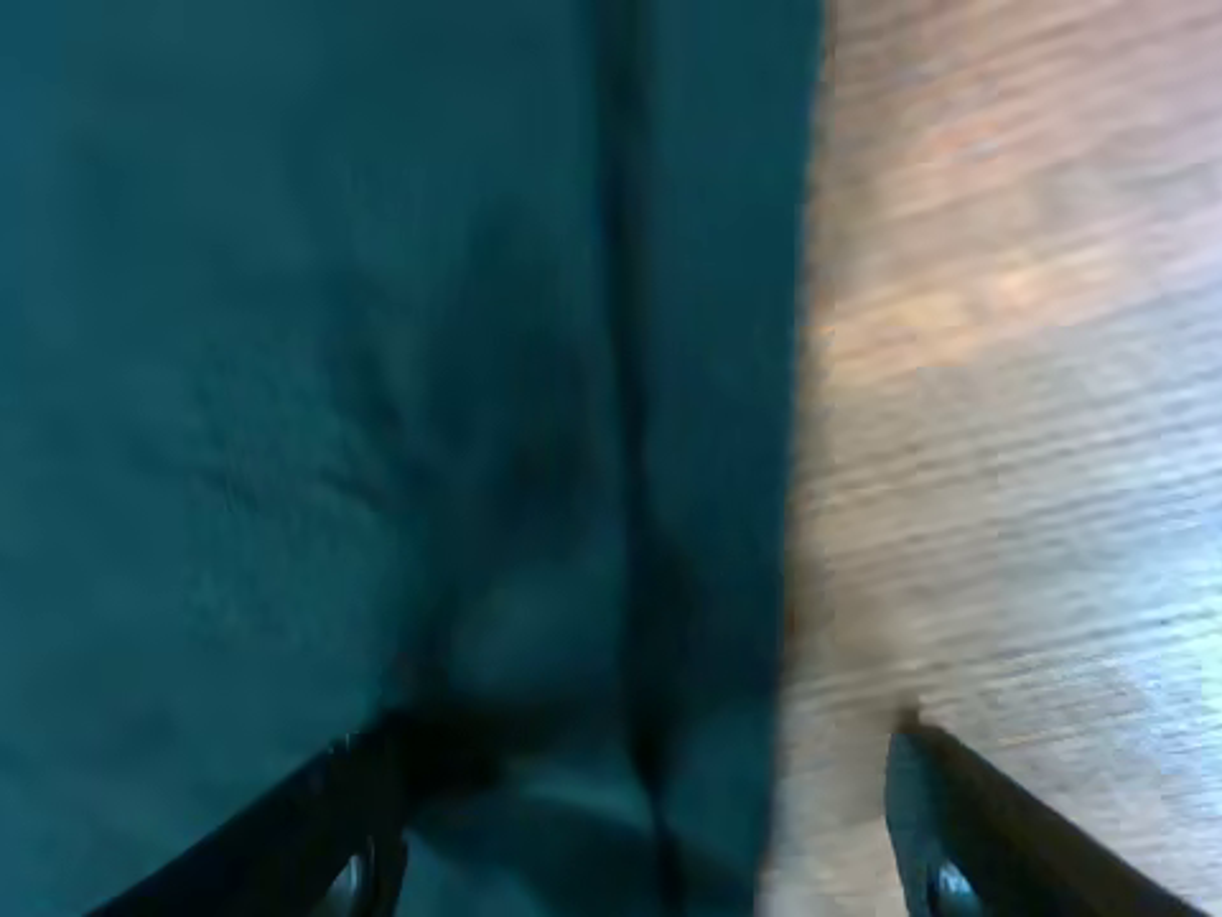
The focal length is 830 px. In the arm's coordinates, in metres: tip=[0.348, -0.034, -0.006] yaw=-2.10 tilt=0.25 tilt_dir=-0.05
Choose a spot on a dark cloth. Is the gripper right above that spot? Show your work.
Dark cloth: at (329, 266)
Spot straight below the gripper: (668, 736)
Gap right in the picture ≈ -0.040 m
Gap up in the picture ≈ 0.056 m
Picture right, in the arm's axes = (cos(yaw), sin(yaw)) = (cos(-2.10), sin(-2.10)) = (-0.505, -0.863)
Picture up, in the arm's axes = (-sin(yaw), cos(yaw)) = (0.863, -0.505)
Move = gap right × picture right + gap up × picture up = -0.040 × (-0.505, -0.863) + 0.056 × (0.863, -0.505) = (0.069, 0.006) m
Target = tip + move = (0.348, -0.034) + (0.069, 0.006) = (0.417, -0.028) m
Distance to move = √(0.069² + 0.006²) = 0.069 m
Lined up (within 0.02 m)? 0.069 ≥ 0.02, so no
